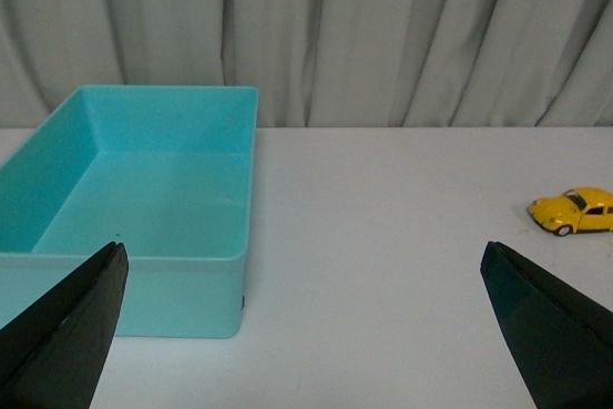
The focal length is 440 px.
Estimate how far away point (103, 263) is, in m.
0.090
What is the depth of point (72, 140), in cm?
55.1
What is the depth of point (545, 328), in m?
0.081
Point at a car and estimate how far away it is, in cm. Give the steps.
Position in the image: (573, 212)
Endpoints: (569, 190), (573, 233)
Apparent size = √((573 - 569)² + (233 - 190)²) = 43 px
Physical size ≈ 4.7 cm
Depth = focal length · physical size / apparent size = 440 · 4.7 / 43 = 48.1 cm
